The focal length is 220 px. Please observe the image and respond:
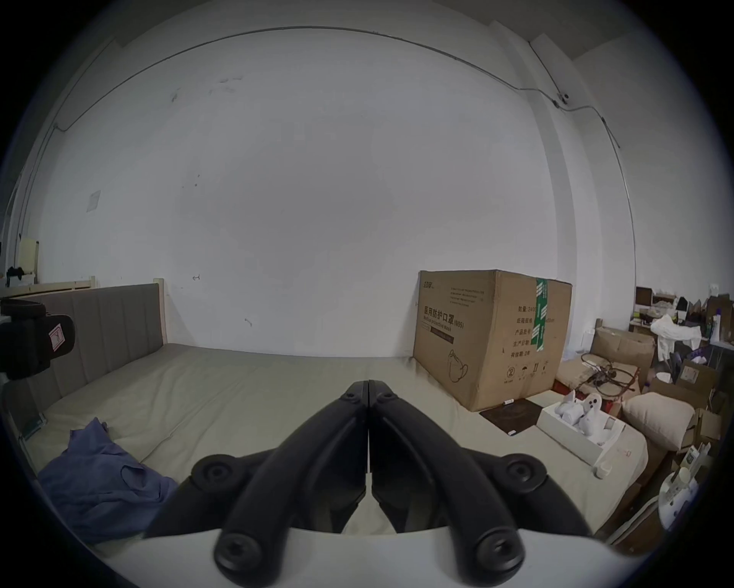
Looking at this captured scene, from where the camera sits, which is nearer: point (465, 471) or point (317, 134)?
point (465, 471)

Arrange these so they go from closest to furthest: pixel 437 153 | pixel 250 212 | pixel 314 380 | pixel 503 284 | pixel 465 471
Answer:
pixel 465 471, pixel 503 284, pixel 314 380, pixel 250 212, pixel 437 153

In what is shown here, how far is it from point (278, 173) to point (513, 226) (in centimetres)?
155.4

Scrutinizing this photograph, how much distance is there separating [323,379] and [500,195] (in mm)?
1582

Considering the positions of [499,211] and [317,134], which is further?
[499,211]

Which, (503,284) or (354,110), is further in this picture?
(354,110)

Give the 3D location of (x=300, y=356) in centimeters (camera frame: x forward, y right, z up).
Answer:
(107.7, -34.7, -32.8)

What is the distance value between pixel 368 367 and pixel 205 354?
2.775 feet

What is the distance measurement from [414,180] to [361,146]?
36.7 cm

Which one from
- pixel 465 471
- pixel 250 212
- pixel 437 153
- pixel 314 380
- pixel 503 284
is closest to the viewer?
pixel 465 471

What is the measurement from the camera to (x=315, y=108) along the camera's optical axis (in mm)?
991

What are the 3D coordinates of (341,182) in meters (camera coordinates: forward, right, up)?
(1.069, -0.138, 0.606)

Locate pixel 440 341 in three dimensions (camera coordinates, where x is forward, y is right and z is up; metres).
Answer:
(0.921, 0.329, -0.211)

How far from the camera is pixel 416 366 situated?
1.058 meters

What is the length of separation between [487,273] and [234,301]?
1160 mm

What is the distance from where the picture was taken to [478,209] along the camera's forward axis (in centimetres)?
121.8

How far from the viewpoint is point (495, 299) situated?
0.607 meters

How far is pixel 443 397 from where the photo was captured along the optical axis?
2.430 ft

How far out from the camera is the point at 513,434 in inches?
18.51

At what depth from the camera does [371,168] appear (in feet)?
3.579

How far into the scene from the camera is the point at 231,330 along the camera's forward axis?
1.017 meters

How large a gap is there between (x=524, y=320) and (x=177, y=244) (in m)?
1.702

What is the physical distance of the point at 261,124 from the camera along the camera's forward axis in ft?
3.078
